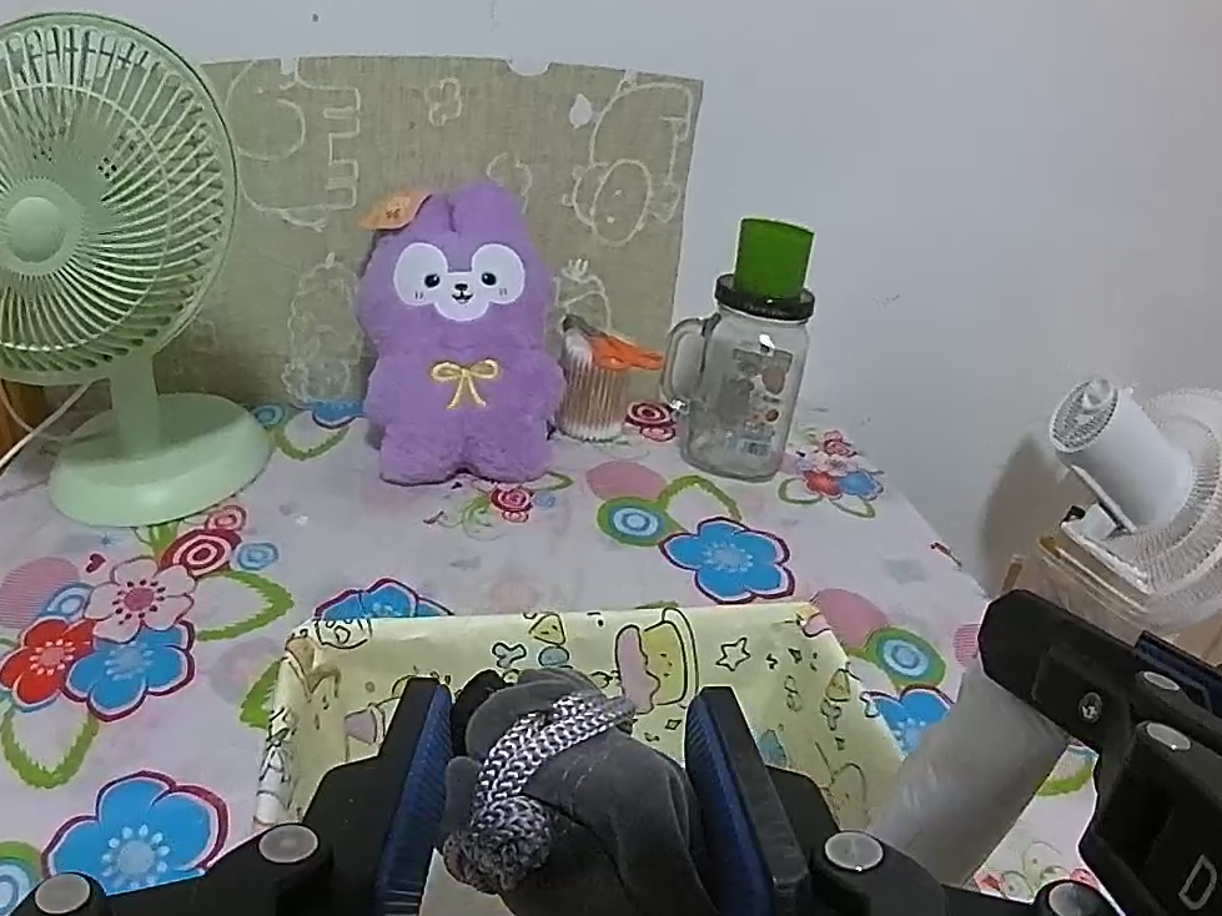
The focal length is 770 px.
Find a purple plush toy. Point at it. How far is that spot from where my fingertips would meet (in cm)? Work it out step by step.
Where the fingertips would meet: at (561, 703), depth ≈ 13.1 cm
Purple plush toy: at (454, 292), depth ≈ 49.7 cm
Forward = object depth − fingertip depth = 49.7 − 13.1 = 36.6 cm
Right of the fingertips ≈ -7.2 cm
Down from the fingertips ≈ -17.5 cm
Distance = √(forward² + right² + down²) = √(36.6² + (-7.2)² + (-17.5)²) = 41.2 cm
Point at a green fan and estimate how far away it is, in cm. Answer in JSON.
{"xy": [59, 185], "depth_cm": 29.5}
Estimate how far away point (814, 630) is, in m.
0.272
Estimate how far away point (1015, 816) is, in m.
0.129
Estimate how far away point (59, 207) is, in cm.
29.9
